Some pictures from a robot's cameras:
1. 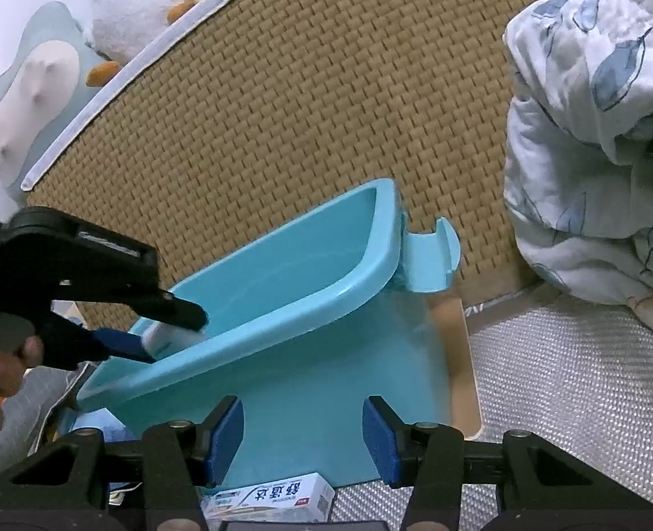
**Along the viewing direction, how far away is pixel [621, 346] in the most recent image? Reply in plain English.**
The camera is 9.1 inches from pixel [621, 346] in the most recent image.

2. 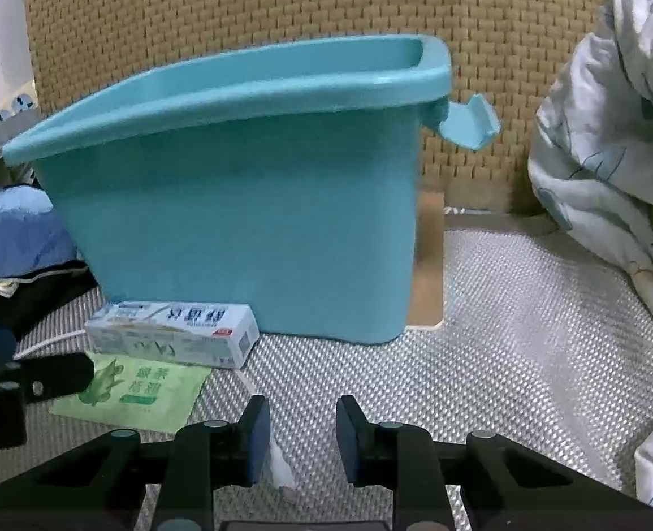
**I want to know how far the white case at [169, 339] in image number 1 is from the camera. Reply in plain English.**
The camera is 10.3 inches from the white case at [169, 339] in image number 1.

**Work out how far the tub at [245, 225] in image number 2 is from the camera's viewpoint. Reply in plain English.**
Its depth is about 8.1 inches.

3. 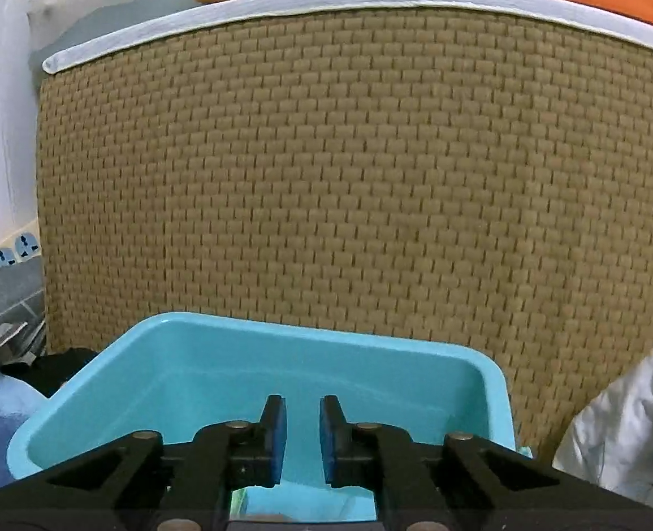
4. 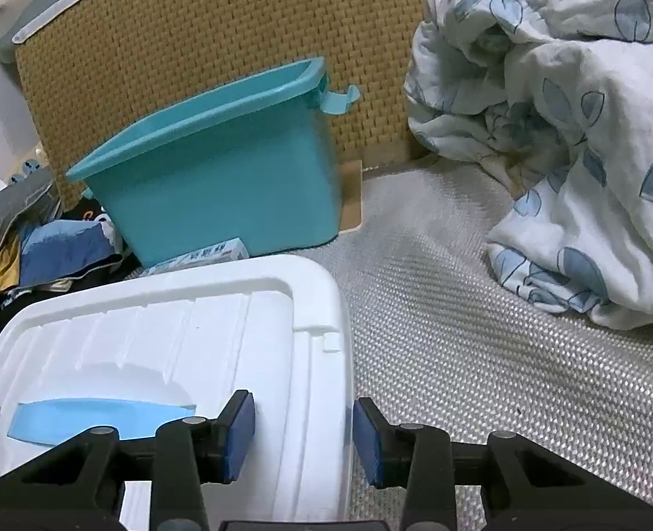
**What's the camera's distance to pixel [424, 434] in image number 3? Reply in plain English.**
Depth: 10.7 inches.

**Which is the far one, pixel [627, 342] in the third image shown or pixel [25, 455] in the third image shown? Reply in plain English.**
Pixel [627, 342] in the third image shown is deeper.

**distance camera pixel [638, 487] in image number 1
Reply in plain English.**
Estimated at 5.9 inches.

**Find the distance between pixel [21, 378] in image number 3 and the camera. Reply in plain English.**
Pixel [21, 378] in image number 3 sits about 13.7 inches away.

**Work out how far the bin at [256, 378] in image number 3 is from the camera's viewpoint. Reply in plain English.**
It's 11.8 inches away.

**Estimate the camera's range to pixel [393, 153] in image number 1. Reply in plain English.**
Approximately 16.4 inches.

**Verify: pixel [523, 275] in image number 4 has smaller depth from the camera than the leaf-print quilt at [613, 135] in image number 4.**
No.

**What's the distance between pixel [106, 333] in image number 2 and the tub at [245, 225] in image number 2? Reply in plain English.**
The distance is about 5.2 inches.

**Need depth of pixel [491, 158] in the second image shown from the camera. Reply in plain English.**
Looks like 14.4 inches.

